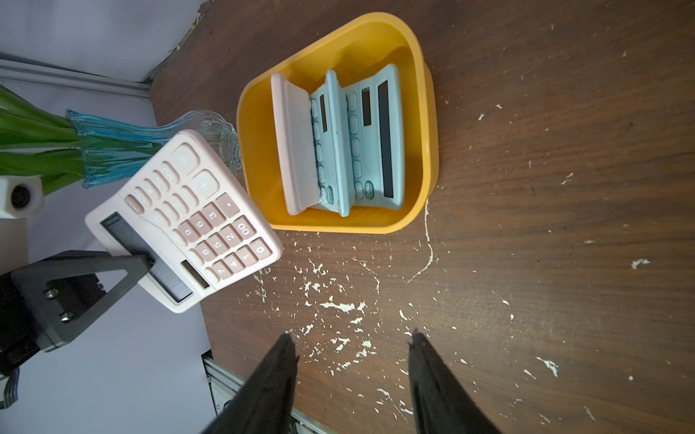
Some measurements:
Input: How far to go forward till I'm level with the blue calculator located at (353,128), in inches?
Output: About 7.7 inches along the axis.
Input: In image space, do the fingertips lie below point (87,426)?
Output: No.
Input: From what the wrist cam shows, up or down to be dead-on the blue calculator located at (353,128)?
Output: Direction: up.
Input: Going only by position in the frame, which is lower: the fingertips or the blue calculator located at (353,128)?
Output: In the frame, the fingertips appear lower than the blue calculator located at (353,128).
